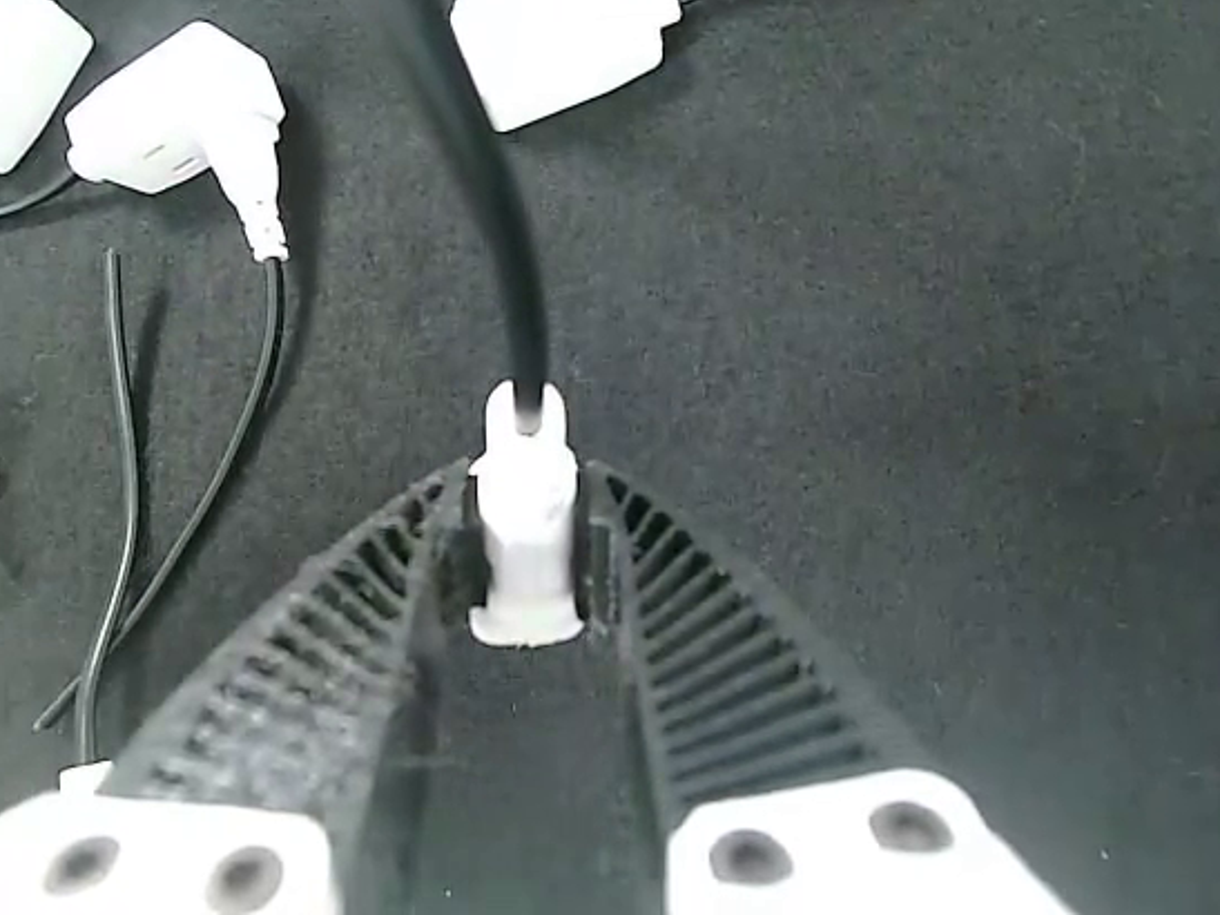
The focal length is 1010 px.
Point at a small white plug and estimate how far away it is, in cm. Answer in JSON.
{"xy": [527, 474], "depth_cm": 12.7}
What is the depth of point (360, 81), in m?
0.280
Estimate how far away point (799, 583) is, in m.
0.229
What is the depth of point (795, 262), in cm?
24.8
